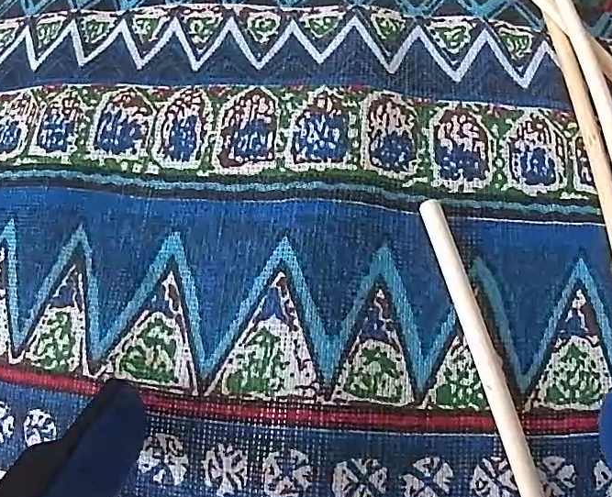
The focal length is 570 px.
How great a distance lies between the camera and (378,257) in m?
0.13

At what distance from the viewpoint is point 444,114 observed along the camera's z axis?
14.1cm

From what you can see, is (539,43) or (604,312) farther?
(539,43)

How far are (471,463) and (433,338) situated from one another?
0.03 m

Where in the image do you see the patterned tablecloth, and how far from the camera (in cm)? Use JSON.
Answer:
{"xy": [94, 200], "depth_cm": 13.8}

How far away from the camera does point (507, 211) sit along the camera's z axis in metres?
0.13

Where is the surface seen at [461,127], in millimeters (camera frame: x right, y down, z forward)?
(39, -31, 138)

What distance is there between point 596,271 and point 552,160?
3.1cm

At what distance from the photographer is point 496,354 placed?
11.8 cm

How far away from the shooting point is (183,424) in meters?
0.12

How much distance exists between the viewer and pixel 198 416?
11.9 centimetres

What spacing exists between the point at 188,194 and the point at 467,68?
0.268ft

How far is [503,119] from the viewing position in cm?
13.8

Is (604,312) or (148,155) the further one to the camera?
(148,155)

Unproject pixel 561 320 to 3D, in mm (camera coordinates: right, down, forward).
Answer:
(58, 17, 120)

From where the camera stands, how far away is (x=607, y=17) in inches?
5.92

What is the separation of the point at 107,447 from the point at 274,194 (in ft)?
0.23
